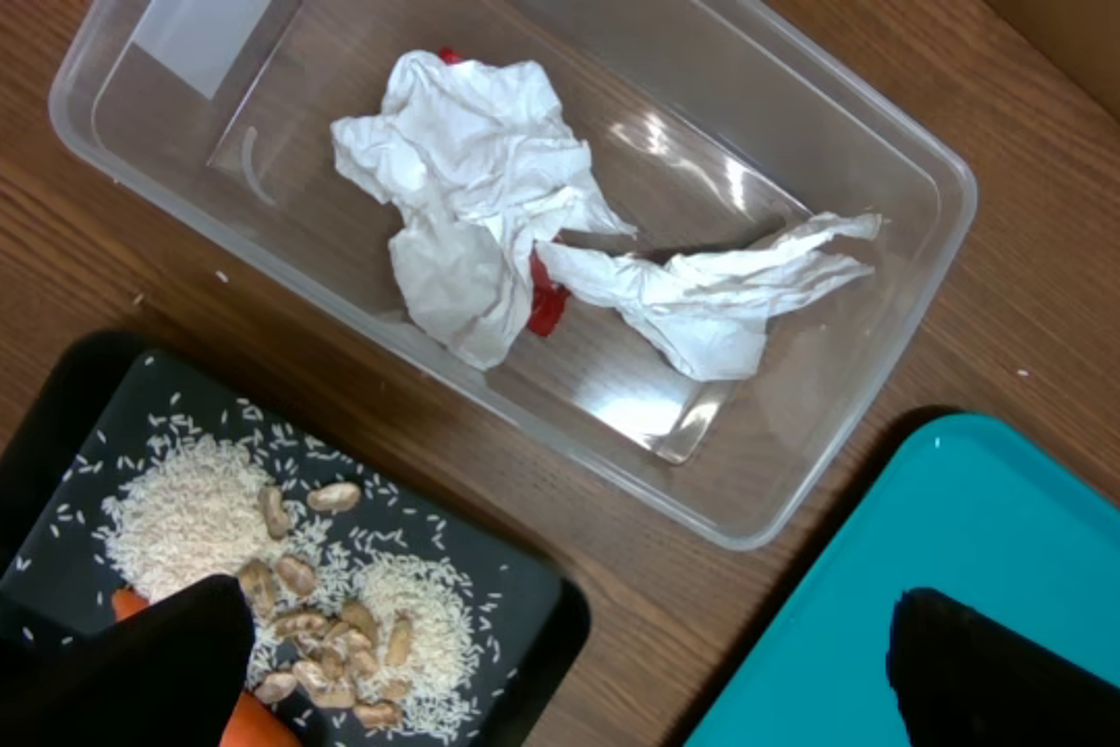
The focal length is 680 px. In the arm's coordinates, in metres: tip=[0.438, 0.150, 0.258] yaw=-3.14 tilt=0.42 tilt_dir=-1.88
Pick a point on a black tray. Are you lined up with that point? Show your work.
Black tray: pixel (38, 573)
Going straight down, the gripper lands at: (506, 418)
Gap right in the picture ≈ -0.229 m
Gap up in the picture ≈ -0.080 m
Picture right, in the arm's axes = (cos(yaw), sin(yaw)) = (cos(-3.14), sin(-3.14)) = (-1.000, -0.002)
Picture up, in the arm's axes = (-sin(yaw), cos(yaw)) = (0.002, -1.000)
Move = gap right × picture right + gap up × picture up = -0.229 × (-1.000, -0.002) + (-0.080) × (0.002, -1.000) = (0.229, 0.080) m
Target = tip + move = (0.438, 0.150) + (0.229, 0.080) = (0.667, 0.230) m
Length of the move = √(0.229² + 0.080²) = 0.243 m
Lined up (within 0.02 m)? 0.243 ≥ 0.02, so no
